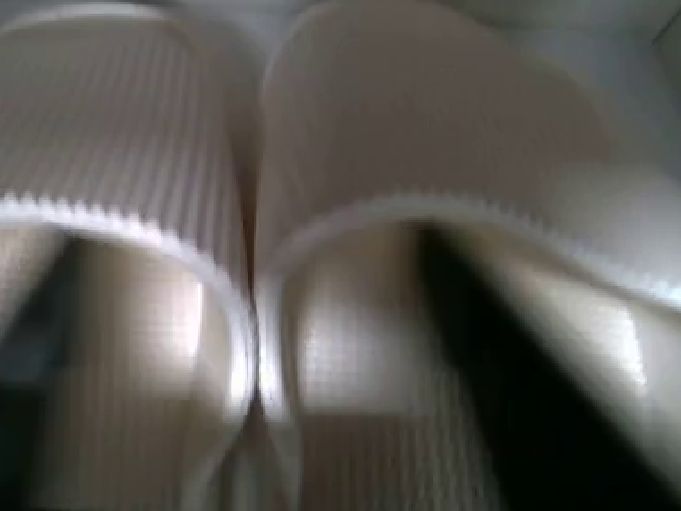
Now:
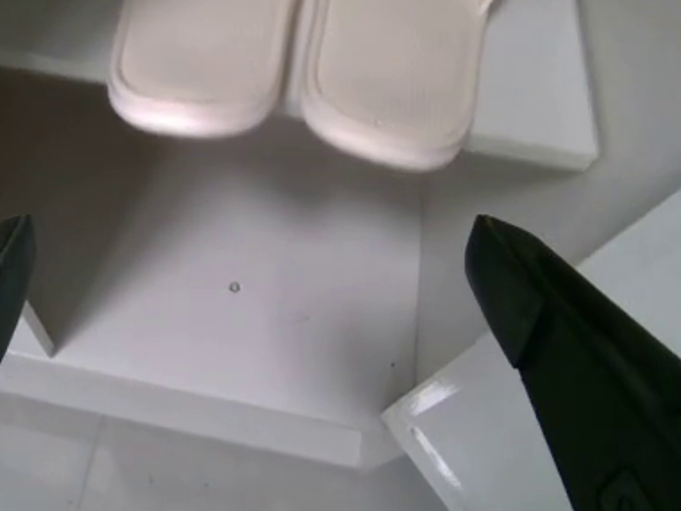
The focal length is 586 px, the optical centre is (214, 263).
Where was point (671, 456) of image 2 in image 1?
on the gripper
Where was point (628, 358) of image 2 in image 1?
on the gripper
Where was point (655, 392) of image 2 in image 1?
on the gripper
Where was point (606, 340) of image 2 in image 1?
on the gripper
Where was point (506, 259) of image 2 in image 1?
on the gripper
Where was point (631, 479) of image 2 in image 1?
on the gripper
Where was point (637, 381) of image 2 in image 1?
on the gripper
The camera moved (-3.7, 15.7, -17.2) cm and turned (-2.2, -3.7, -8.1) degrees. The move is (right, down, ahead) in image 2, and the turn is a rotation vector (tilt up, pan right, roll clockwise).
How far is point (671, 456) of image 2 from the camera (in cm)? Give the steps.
In image 1: it moves with the camera, so can't triangulate
Depth by eye ≈ 7.0 cm
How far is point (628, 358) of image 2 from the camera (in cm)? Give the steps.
In image 1: it moves with the camera, so can't triangulate
Depth by eye ≈ 8.2 cm
